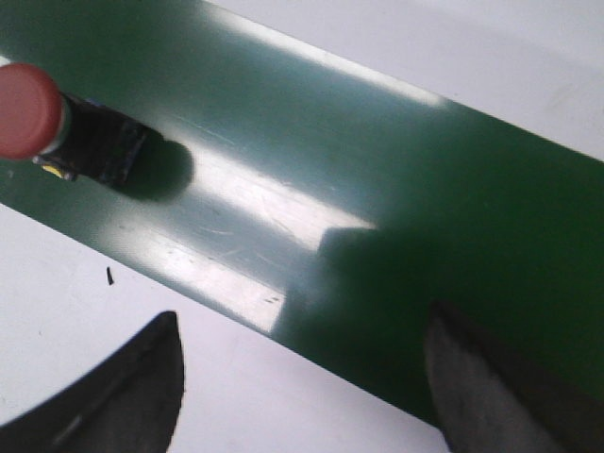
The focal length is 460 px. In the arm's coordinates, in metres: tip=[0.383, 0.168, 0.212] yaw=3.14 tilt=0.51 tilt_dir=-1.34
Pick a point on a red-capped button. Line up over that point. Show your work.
Red-capped button: at (30, 96)
Spot straight below the gripper: (340, 309)
Error right in the image ≈ -0.108 m
Error up in the image ≈ 0.086 m
Image right, in the arm's axes = (cos(yaw), sin(yaw)) = (cos(3.14), sin(3.14)) = (-1.000, 0.002)
Image up, in the arm's axes = (-sin(yaw), cos(yaw)) = (-0.002, -1.000)
Move = error right · image right + error up · image up = -0.108 · (-1.000, 0.002) + 0.086 · (-0.002, -1.000) = (0.108, -0.086) m
New position = tip + move = (0.383, 0.168) + (0.108, -0.086) = (0.491, 0.082) m
Distance to move = √(0.108² + (-0.086)²) = 0.138 m
Lined up before the move (within 0.02 m)? 0.138 ≥ 0.02, so no
